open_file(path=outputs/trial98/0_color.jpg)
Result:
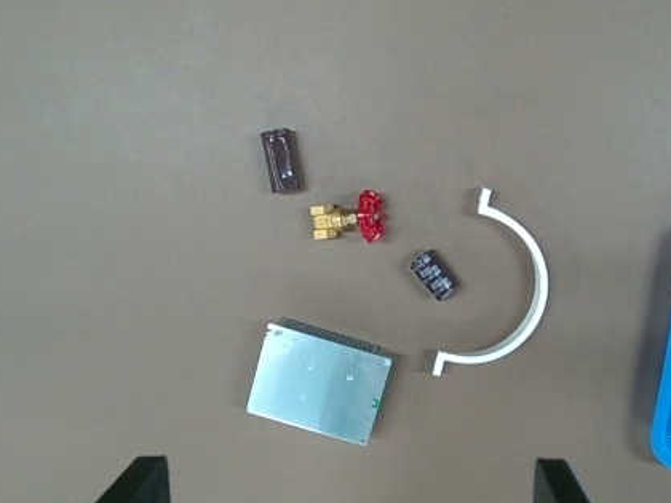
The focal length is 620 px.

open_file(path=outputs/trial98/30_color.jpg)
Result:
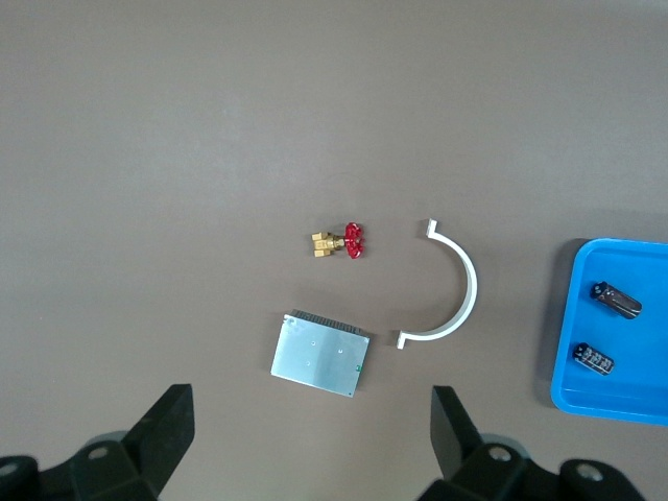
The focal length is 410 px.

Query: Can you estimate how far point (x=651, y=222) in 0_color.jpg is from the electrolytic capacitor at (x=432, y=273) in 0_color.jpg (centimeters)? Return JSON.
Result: {"answer_cm": 23.1}
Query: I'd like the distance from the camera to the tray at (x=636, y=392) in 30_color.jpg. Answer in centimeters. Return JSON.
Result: {"answer_cm": 60.5}
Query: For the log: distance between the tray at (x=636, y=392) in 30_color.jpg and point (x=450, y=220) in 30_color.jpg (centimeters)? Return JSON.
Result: {"answer_cm": 38.4}
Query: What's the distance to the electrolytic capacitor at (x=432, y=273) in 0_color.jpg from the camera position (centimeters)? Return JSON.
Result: {"answer_cm": 62.2}
